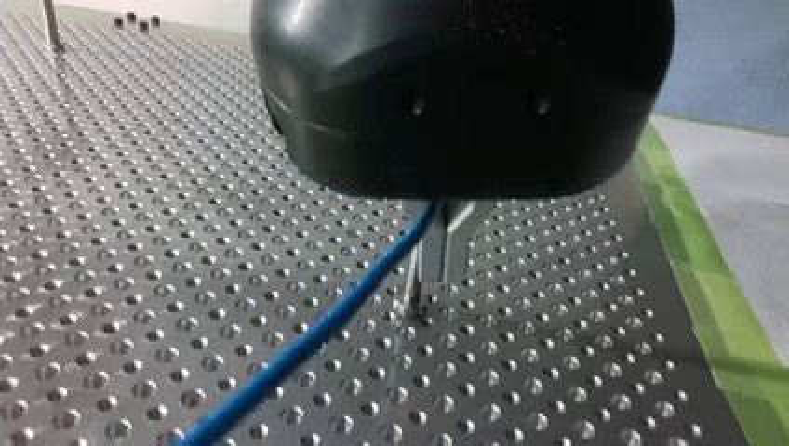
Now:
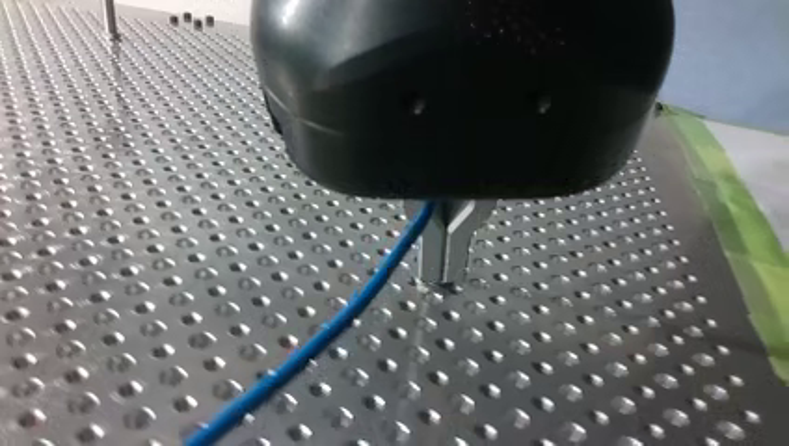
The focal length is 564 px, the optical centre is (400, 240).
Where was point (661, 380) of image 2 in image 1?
[617, 401]
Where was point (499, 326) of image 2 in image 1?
[469, 357]
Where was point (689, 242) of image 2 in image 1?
[636, 253]
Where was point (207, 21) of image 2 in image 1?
[153, 22]
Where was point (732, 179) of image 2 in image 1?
[675, 181]
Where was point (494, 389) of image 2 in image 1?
[468, 424]
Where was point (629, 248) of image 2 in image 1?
[583, 263]
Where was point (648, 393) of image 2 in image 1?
[606, 415]
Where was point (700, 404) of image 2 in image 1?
[652, 422]
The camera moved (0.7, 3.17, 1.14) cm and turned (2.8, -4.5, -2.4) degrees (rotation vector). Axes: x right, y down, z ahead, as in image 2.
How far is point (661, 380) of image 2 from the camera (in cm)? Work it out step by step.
In image 1: (617, 401)
Lens distortion: small
Without the rotation = (617, 401) rotated by (-2.8, 4.5, 2.4) degrees = (666, 448)
Parallax in y = 448 - 380 = 68 px
Pixels from centre = 448 - 240 = 208 px
Depth = (focal length · move down - pixels from centre · move ahead) / parallax = (564 · 3.17 - 208 · 1.14) / 68 = (1787.88 - 237.12) / 68 = 1550.76 / 68 = 22.8 cm
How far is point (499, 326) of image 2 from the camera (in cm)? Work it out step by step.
In image 1: (469, 357)
Lens distortion: small
Without the rotation = (469, 357) rotated by (-2.8, 4.5, 2.4) degrees = (510, 392)
Parallax in y = 392 - 326 = 66 px
Pixels from centre = 392 - 240 = 152 px
Depth = (focal length · move down - pixels from centre · move ahead) / parallax = (564 · 3.17 - 152 · 1.14) / 66 = (1787.88 - 173.28) / 66 = 1614.6 / 66 = 24.5 cm
